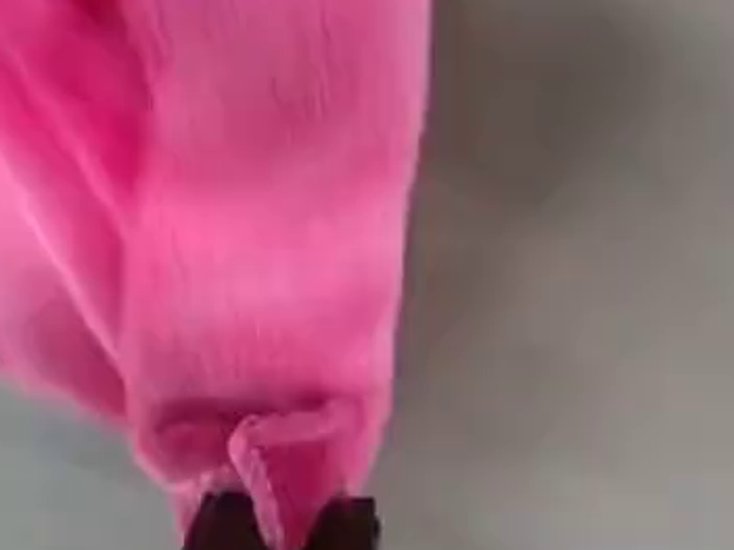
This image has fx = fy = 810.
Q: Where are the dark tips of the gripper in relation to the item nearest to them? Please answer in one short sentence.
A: The dark gripper tips are at the lower end of the pink fabric.
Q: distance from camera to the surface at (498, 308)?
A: 17.9 cm.
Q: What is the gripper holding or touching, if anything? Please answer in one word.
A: Cloth
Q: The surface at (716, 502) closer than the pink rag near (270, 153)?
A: Nope.
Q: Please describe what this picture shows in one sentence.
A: The picture shows a blurry close-up of a folded pink fabric against a plain greyish background, with two dark gripper tips at the bottom edge.
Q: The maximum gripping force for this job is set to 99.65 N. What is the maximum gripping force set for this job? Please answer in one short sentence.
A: The maximum gripping force is set to 99.65 N.
